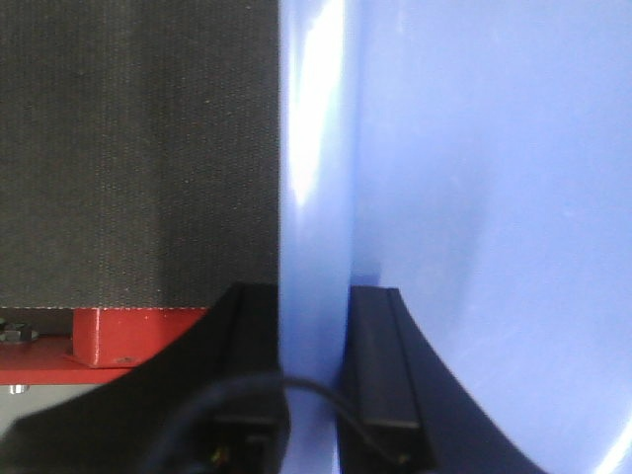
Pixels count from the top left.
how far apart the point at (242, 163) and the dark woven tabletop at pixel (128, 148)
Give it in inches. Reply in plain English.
I'd say 2.1 in.

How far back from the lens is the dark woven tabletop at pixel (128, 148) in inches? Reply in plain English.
I'd estimate 9.1 in.

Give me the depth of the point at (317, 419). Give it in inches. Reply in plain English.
The depth is 3.9 in.

